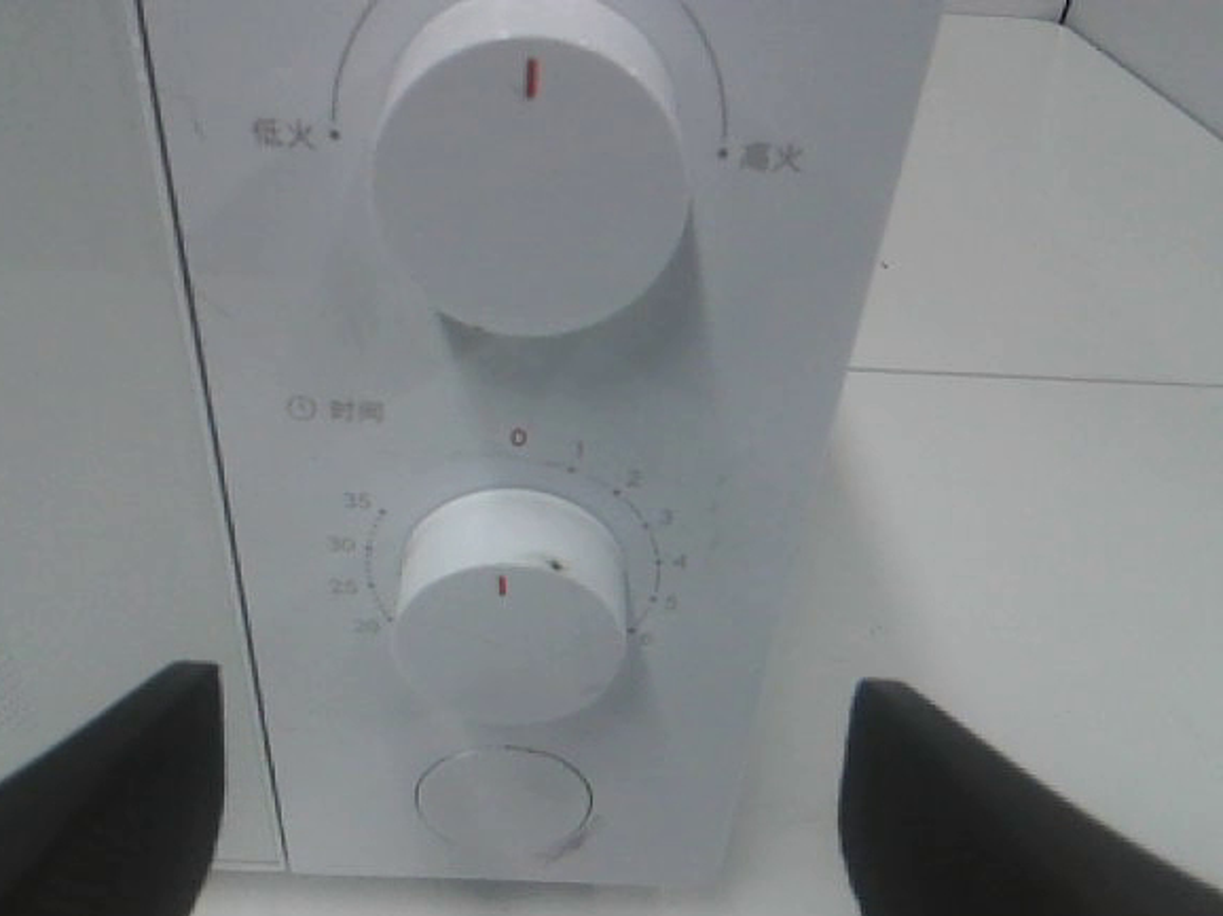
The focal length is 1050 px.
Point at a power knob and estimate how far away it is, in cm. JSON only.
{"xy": [530, 159], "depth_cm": 11.8}
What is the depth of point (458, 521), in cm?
16.3
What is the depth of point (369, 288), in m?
0.146
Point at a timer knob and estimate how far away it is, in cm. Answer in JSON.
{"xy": [508, 601], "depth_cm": 15.8}
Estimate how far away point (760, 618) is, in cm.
18.3
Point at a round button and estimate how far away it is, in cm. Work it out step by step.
Location: (500, 802)
Edges: (415, 787), (588, 817)
Span in pixels = √((588 - 415)² + (817 - 787)²) = 176 px
Physical span ≈ 3.6 cm
Depth = focal length × physical span / span in pixels = 1050 × 3.6 / 176 = 21.5 cm
